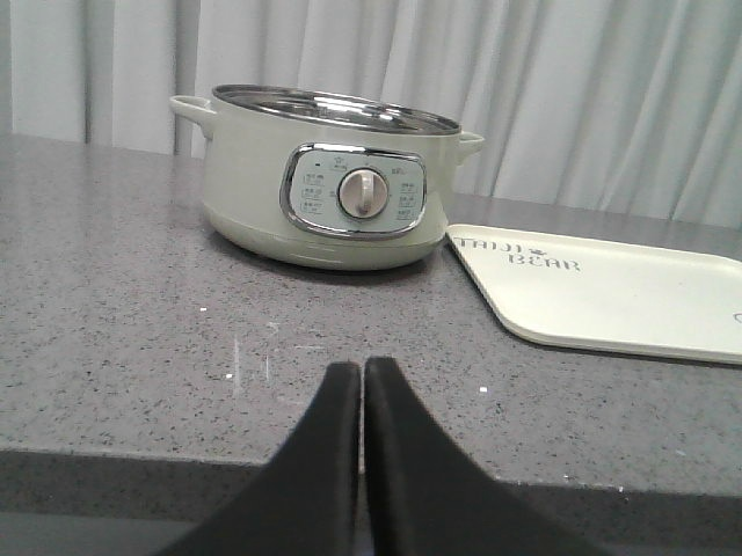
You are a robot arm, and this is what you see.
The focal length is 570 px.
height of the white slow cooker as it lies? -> 0.135 meters.
